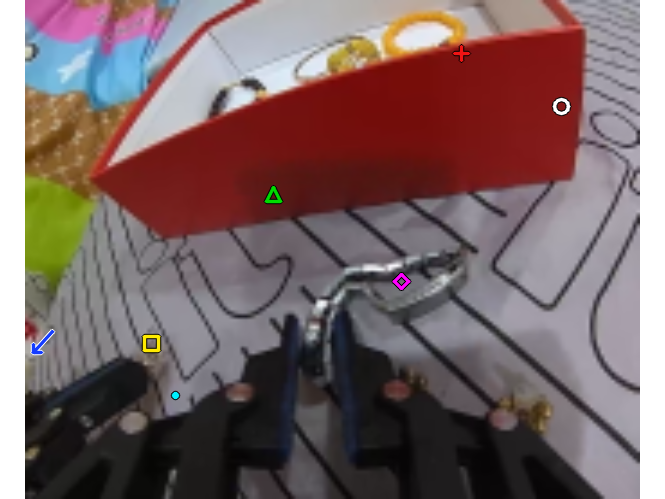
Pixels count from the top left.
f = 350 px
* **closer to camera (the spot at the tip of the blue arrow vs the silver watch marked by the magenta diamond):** silver watch marked by the magenta diamond
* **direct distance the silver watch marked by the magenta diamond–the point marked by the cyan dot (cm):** 11.6
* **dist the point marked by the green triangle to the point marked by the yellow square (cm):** 10.6
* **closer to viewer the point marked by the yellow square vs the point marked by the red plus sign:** point marked by the red plus sign
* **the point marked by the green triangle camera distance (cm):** 14.9
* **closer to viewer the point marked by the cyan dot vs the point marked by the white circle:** point marked by the white circle
